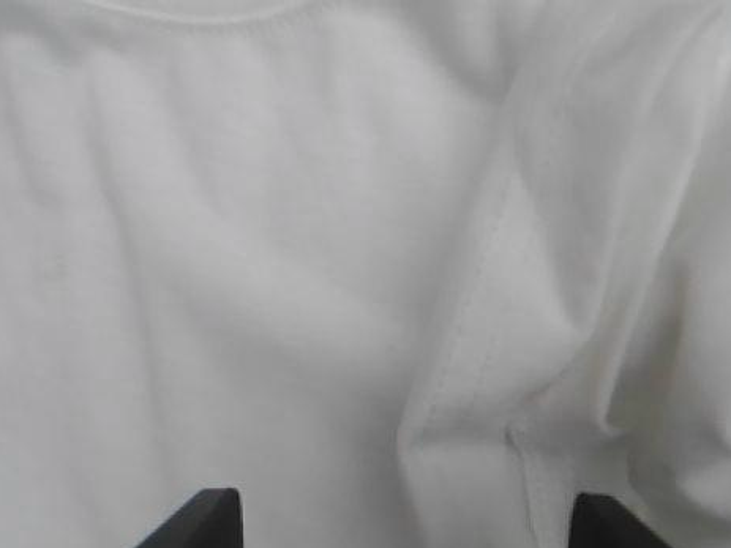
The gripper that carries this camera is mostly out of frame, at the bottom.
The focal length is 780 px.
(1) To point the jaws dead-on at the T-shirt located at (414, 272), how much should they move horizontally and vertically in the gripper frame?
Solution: right: 0.2 centimetres, then up: 3.2 centimetres
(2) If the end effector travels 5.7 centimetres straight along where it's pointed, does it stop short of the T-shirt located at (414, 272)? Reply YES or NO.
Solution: NO
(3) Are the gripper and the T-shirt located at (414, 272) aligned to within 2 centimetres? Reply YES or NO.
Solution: NO
